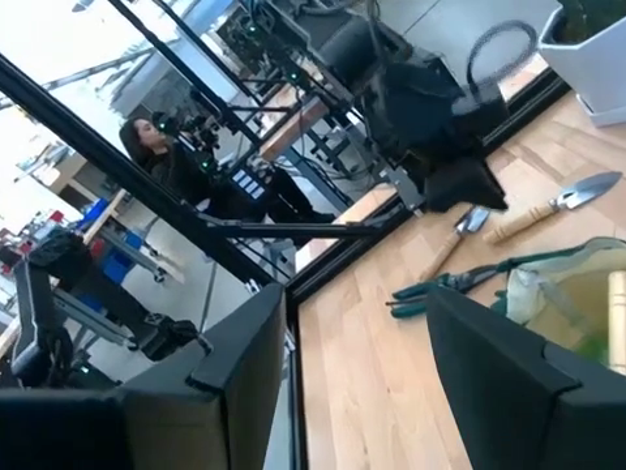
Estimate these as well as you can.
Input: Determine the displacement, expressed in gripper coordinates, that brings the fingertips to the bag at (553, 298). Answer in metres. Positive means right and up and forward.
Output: (+0.164, -0.102, +0.184)
